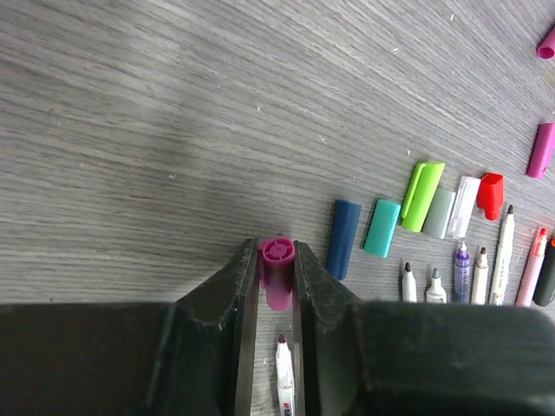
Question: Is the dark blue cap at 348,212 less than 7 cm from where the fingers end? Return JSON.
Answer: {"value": true}

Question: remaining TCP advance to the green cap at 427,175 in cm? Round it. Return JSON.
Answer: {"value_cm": 5}

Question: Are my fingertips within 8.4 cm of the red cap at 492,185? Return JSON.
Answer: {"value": false}

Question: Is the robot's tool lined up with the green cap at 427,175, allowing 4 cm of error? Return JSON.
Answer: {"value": false}

